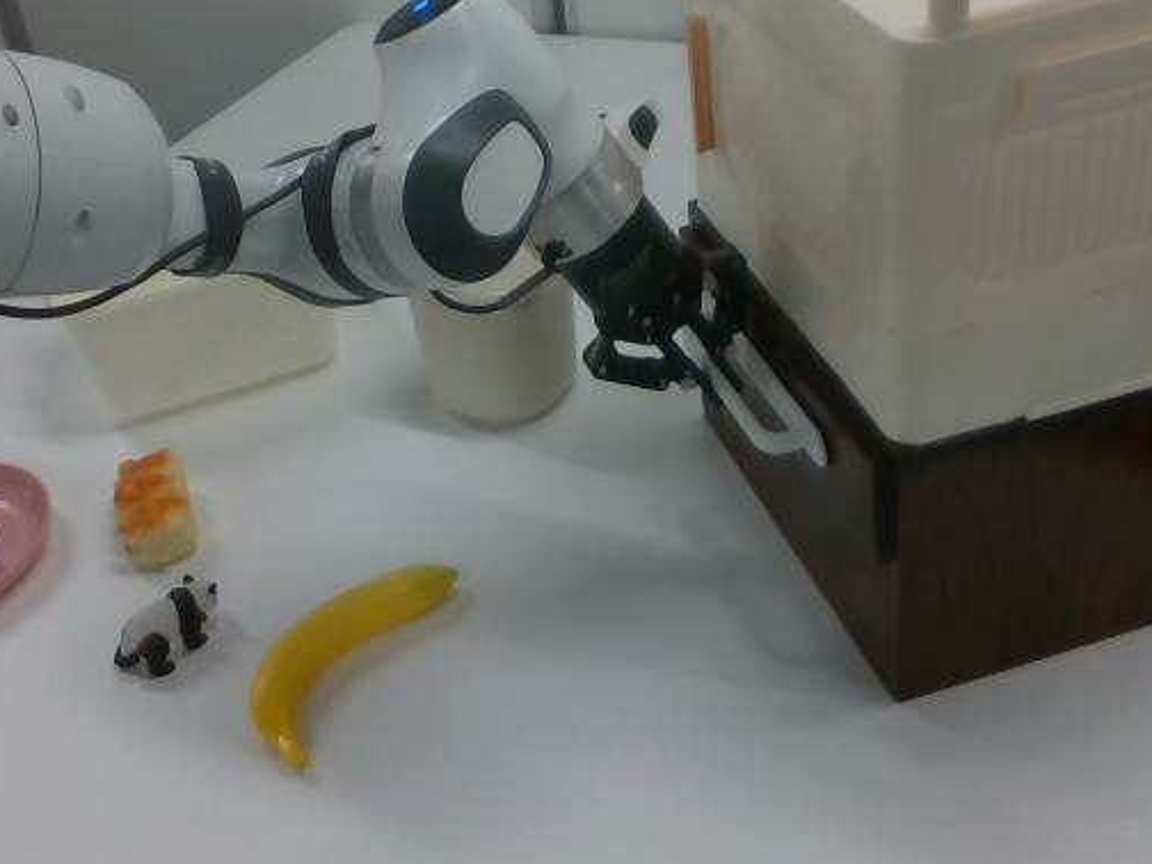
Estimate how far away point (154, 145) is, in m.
0.622
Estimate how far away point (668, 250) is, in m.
0.888
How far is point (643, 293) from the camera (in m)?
0.885
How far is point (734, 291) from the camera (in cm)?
93.2
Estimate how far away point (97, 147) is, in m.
0.594
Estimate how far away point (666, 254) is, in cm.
88.6
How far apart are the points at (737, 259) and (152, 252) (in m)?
0.423
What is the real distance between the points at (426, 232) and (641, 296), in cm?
19.1
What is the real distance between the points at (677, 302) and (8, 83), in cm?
47.1
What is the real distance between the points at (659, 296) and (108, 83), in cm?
41.8
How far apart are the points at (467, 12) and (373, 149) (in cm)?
9.3
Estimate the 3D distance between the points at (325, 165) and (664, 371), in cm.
28.7
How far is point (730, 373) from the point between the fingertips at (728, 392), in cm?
2.5
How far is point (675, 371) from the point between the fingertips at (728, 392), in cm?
5.2
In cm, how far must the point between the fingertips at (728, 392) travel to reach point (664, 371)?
6.0
